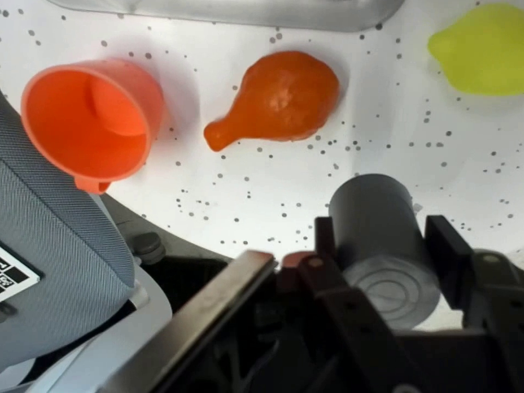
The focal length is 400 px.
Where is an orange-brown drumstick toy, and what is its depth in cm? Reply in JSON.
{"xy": [285, 100], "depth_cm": 18.9}
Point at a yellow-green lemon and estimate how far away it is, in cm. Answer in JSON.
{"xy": [500, 52], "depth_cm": 17.2}
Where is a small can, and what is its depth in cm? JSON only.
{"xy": [374, 218], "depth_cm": 16.2}
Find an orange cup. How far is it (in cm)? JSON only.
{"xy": [92, 117], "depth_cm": 22.0}
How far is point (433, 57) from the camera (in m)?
0.203
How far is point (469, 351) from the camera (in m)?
0.090
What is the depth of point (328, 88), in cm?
19.0
